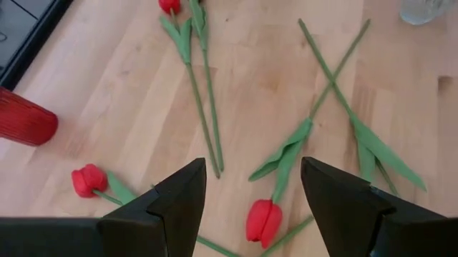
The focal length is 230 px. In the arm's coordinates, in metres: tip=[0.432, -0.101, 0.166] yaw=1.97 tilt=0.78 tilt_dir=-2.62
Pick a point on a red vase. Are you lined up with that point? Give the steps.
Red vase: at (29, 122)
Going straight down, the gripper lands at: (257, 205)
Offset right in the image ~ -0.306 m
Offset up in the image ~ 0.111 m
Image right, in the arm's axes = (cos(yaw), sin(yaw)) = (cos(1.97), sin(1.97)) = (-0.389, 0.921)
Image up, in the arm's axes = (-sin(yaw), cos(yaw)) = (-0.921, -0.389)
Move = offset right * image right + offset up * image up = -0.306 * (-0.389, 0.921) + 0.111 * (-0.921, -0.389) = (0.017, -0.325) m
New position = tip + move = (0.432, -0.101) + (0.017, -0.325) = (0.449, -0.426) m
Length of the move = sqrt(0.017**2 + (-0.325)**2) = 0.325 m
Lined up (within 0.02 m)? 0.325 >= 0.02, so no
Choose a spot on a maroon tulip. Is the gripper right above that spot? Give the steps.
Maroon tulip: at (265, 215)
Going straight down, the gripper lands at: (257, 205)
Offset right in the image ~ 0.008 m
Offset up in the image ~ -0.010 m
Image right, in the arm's axes = (cos(yaw), sin(yaw)) = (cos(1.97), sin(1.97)) = (-0.389, 0.921)
Image up, in the arm's axes = (-sin(yaw), cos(yaw)) = (-0.921, -0.389)
Move = offset right * image right + offset up * image up = 0.008 * (-0.389, 0.921) + (-0.010) * (-0.921, -0.389) = (0.006, 0.011) m
New position = tip + move = (0.432, -0.101) + (0.006, 0.011) = (0.438, -0.090) m
Length of the move = sqrt(0.006**2 + 0.011**2) = 0.013 m
Lined up (within 0.02 m)? 0.013 < 0.02, so yes
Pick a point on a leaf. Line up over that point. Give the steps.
Leaf: at (301, 133)
Going straight down, the gripper lands at: (257, 205)
Offset right in the image ~ 0.056 m
Offset up in the image ~ 0.083 m
Image right, in the arm's axes = (cos(yaw), sin(yaw)) = (cos(1.97), sin(1.97)) = (-0.389, 0.921)
Image up, in the arm's axes = (-sin(yaw), cos(yaw)) = (-0.921, -0.389)
Move = offset right * image right + offset up * image up = 0.056 * (-0.389, 0.921) + 0.083 * (-0.921, -0.389) = (-0.098, 0.019) m
New position = tip + move = (0.432, -0.101) + (-0.098, 0.019) = (0.334, -0.082) m
Length of the move = sqrt((-0.098)**2 + 0.019**2) = 0.100 m
Already lined up (within 0.02 m)? 0.100 >= 0.02, so no
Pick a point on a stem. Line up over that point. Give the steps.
Stem: at (188, 64)
Going straight down, the gripper lands at: (257, 205)
Offset right in the image ~ -0.095 m
Offset up in the image ~ 0.209 m
Image right, in the arm's axes = (cos(yaw), sin(yaw)) = (cos(1.97), sin(1.97)) = (-0.389, 0.921)
Image up, in the arm's axes = (-sin(yaw), cos(yaw)) = (-0.921, -0.389)
Move = offset right * image right + offset up * image up = -0.095 * (-0.389, 0.921) + 0.209 * (-0.921, -0.389) = (-0.156, -0.169) m
New position = tip + move = (0.432, -0.101) + (-0.156, -0.169) = (0.276, -0.270) m
Length of the move = sqrt((-0.156)**2 + (-0.169)**2) = 0.230 m
Already lined up (within 0.02 m)? 0.230 >= 0.02, so no
